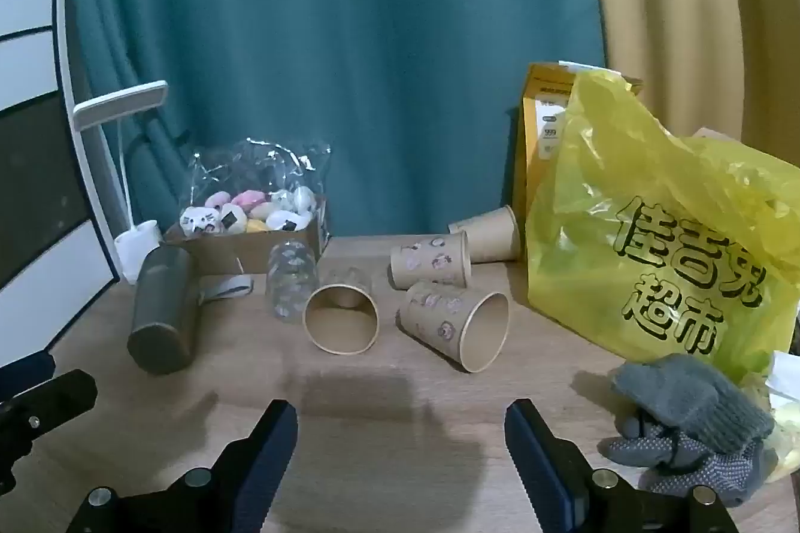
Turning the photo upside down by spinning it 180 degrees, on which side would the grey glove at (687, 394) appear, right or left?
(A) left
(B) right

(A)

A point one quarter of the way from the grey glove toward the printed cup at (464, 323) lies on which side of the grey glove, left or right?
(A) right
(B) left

(B)

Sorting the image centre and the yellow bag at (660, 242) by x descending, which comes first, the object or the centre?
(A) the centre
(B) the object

(B)

